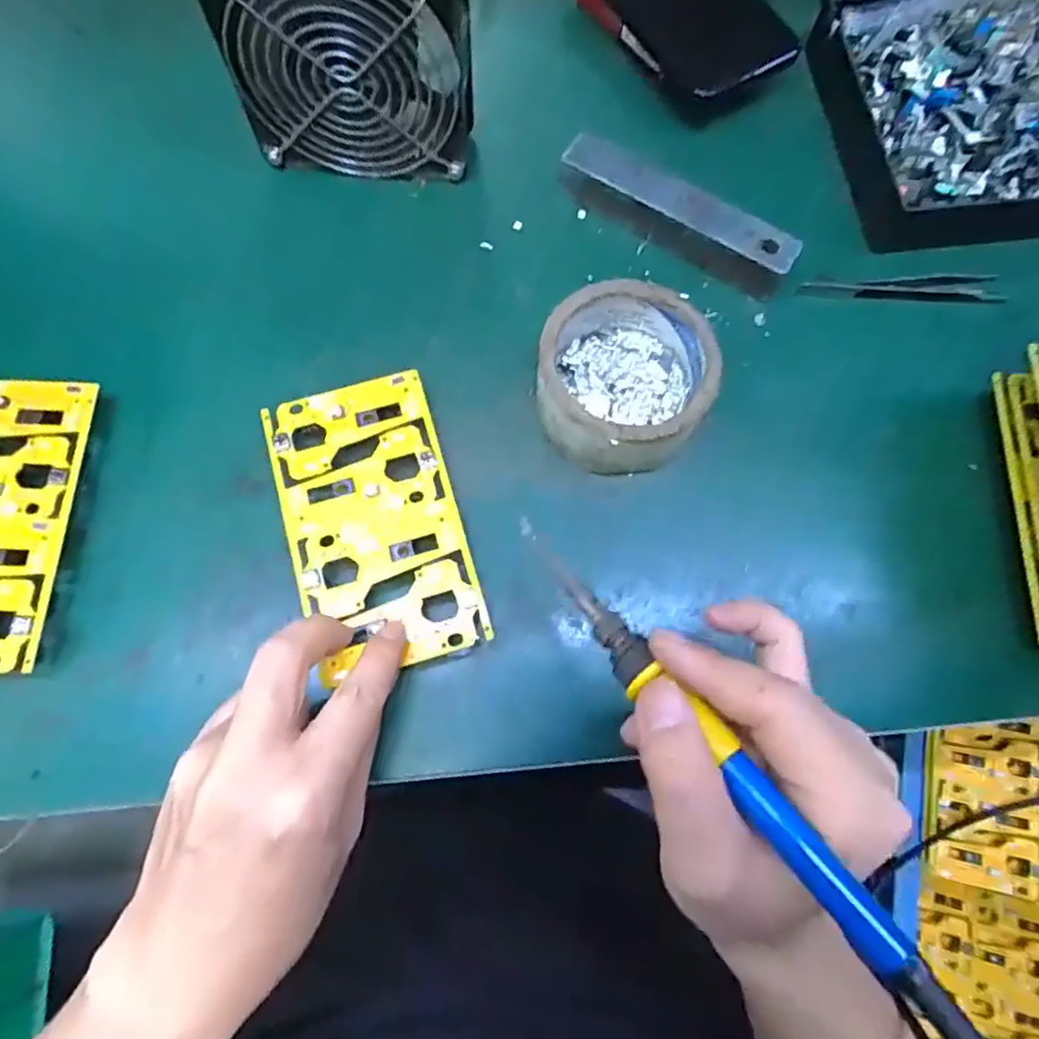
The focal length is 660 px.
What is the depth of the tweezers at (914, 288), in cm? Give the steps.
Opposite edges: (799, 291), (996, 291)
Real span parallel to the image plane: about 10.8 cm
Span in pixels = 996 - 799 = 197 px
Depth = focal length * real span / span in pixels = 660 * 10.8 / 197 = 36.2 cm
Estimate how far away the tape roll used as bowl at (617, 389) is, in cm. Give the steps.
Opposite edges: (628, 279), (628, 474)
Real span parallel to the image plane: about 9.7 cm
Span in pixels = 474 - 279 = 195 px
Depth = focal length * real span / span in pixels = 660 * 9.7 / 195 = 32.8 cm
